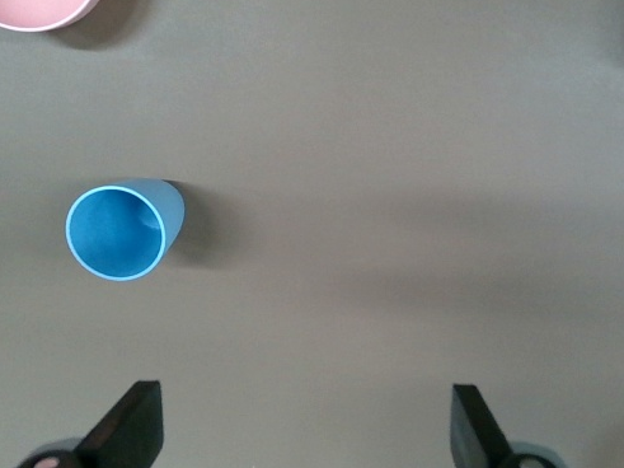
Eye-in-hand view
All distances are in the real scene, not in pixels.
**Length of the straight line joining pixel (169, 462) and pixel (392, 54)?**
That's roughly 513 millimeters.

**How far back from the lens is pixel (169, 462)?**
Roughly 587 millimeters.

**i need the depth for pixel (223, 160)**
It's roughly 490 millimeters from the lens.

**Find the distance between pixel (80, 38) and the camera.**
Close to 463 millimeters.

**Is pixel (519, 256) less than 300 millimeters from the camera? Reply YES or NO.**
NO.

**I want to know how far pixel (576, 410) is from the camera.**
555 millimeters or so.

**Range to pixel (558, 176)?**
That's 482 millimeters.

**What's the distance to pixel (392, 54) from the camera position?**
Somewhere near 456 millimeters.

